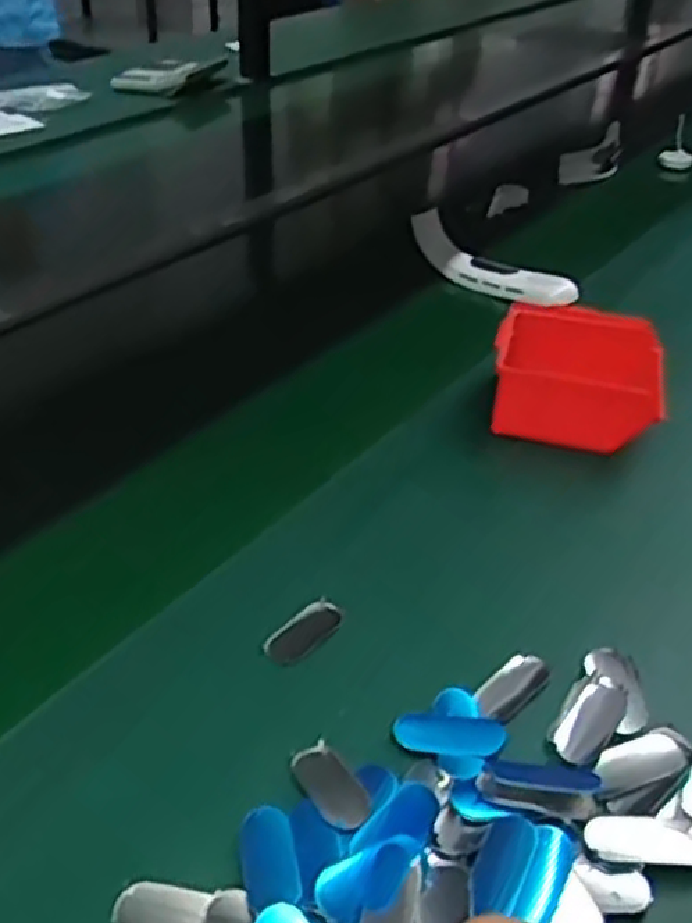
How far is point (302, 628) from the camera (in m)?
0.569
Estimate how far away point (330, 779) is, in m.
0.467
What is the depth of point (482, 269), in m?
0.981
